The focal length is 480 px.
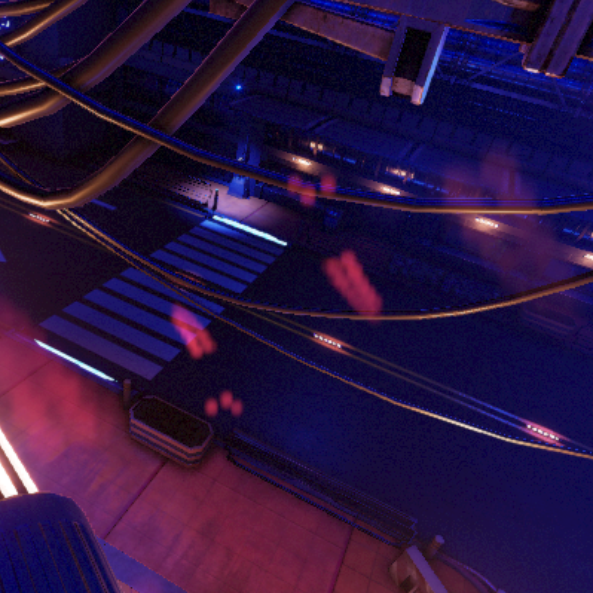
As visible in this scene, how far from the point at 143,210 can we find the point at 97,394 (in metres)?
13.2

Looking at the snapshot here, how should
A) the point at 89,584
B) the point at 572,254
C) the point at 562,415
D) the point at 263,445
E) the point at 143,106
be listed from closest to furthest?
1. the point at 89,584
2. the point at 263,445
3. the point at 562,415
4. the point at 572,254
5. the point at 143,106

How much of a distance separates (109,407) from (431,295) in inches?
618

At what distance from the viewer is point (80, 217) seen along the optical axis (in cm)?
498

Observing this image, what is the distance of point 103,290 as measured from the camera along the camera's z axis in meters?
17.9

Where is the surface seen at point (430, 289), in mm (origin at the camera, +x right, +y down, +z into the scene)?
(6308, -308, 23444)

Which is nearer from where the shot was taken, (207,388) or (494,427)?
(207,388)

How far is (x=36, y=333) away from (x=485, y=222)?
2067cm

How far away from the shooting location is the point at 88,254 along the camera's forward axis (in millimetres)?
19643

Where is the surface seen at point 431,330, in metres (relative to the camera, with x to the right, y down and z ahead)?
(5.69, 1.51, 20.84)

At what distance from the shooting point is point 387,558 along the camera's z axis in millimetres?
11489

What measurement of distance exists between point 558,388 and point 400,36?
2031cm

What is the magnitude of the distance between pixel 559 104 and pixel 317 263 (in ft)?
38.6

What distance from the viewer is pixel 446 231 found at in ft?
85.2

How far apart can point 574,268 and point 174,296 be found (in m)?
19.6

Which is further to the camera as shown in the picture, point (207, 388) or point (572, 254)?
point (572, 254)

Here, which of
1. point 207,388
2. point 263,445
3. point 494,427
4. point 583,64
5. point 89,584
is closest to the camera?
point 89,584

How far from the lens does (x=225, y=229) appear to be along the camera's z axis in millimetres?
24397

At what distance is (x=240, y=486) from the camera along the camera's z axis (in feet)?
39.7

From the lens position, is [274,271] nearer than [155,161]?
Yes

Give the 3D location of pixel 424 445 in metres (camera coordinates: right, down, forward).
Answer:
(3.95, 4.70, 15.16)

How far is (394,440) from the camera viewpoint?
15.0m

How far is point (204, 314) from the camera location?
1810 cm
